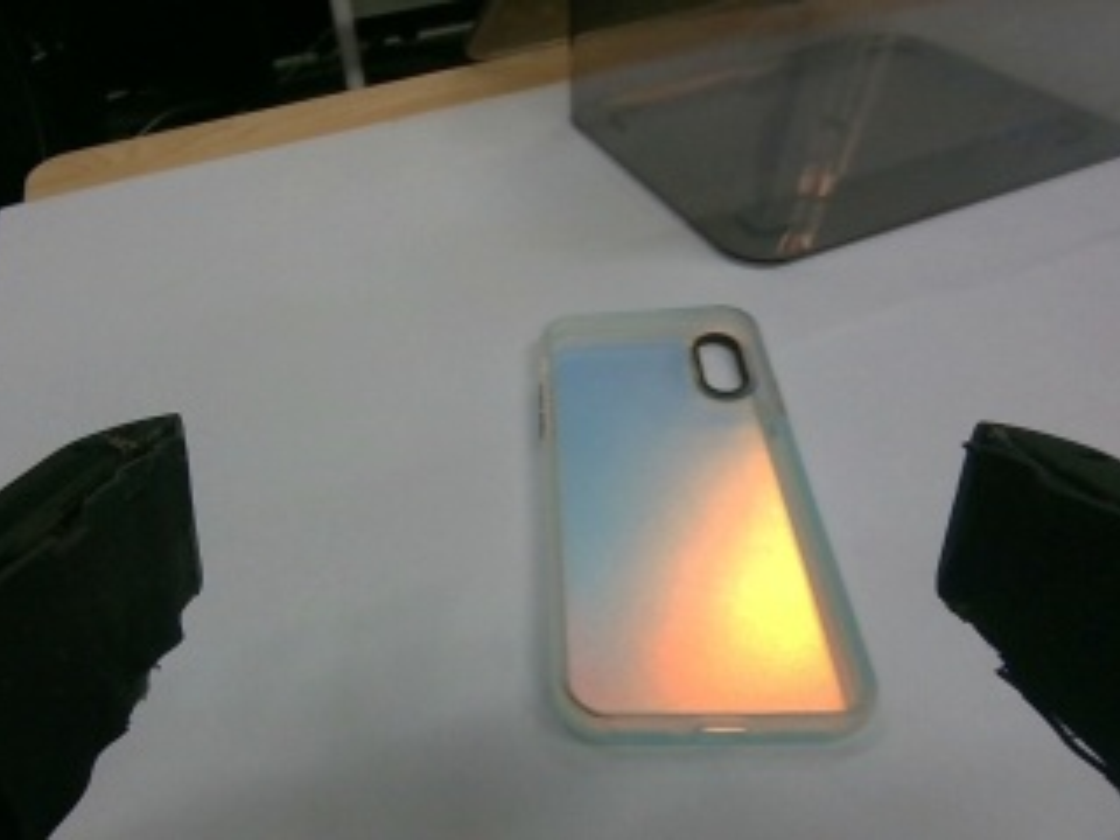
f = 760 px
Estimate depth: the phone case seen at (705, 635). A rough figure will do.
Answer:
19 centimetres.
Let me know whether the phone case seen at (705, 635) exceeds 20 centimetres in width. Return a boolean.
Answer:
False
